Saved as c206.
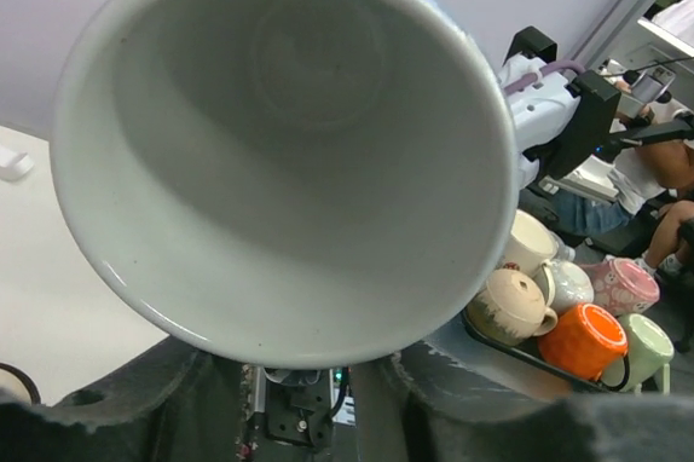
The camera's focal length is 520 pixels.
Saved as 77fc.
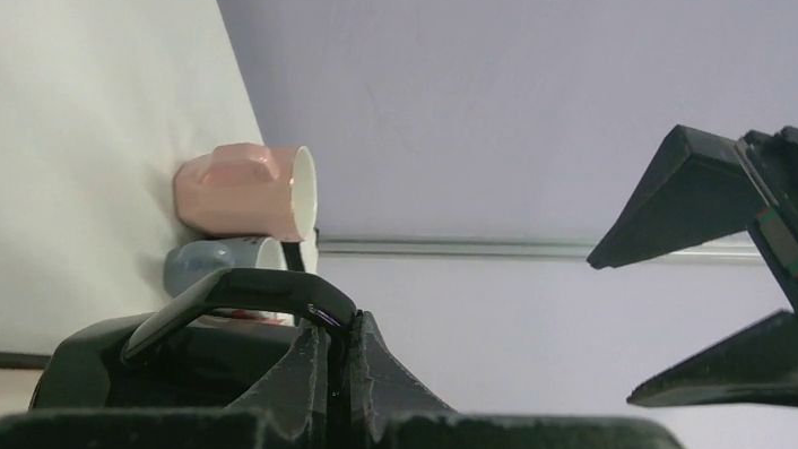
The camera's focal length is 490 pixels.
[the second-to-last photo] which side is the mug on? right
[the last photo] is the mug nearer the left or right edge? left
